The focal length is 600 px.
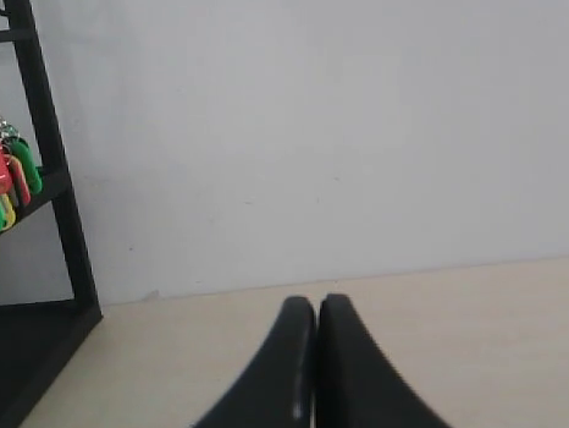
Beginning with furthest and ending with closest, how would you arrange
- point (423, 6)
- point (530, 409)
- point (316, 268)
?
point (316, 268)
point (423, 6)
point (530, 409)

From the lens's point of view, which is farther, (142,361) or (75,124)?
(75,124)

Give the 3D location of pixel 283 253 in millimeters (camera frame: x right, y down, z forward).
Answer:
(0, 46, 710)

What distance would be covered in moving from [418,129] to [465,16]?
12.6 cm

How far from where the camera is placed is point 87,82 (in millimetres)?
652

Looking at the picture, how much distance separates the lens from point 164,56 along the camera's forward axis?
637mm

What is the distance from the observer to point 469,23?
0.605 meters

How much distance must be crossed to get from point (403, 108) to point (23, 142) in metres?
0.372

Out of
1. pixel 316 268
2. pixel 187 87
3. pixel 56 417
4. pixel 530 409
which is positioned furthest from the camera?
pixel 316 268

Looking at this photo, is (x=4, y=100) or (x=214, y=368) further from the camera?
(x=4, y=100)

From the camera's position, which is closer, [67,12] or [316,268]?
[67,12]

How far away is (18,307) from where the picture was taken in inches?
28.40

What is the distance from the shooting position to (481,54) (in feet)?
2.017

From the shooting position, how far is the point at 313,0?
606mm

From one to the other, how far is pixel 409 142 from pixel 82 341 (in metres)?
0.410

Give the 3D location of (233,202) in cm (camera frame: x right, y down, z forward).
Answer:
(-5.8, -1.3, 69.1)

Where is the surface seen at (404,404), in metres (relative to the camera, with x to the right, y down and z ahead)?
(0.016, 0.025, 0.080)

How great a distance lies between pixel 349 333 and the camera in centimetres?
9.9

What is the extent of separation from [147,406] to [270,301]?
195 millimetres

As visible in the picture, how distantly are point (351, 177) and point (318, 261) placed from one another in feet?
0.358

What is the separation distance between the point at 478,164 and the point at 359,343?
23.69 inches

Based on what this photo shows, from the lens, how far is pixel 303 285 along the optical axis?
28.25 inches

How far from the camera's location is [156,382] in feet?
1.888
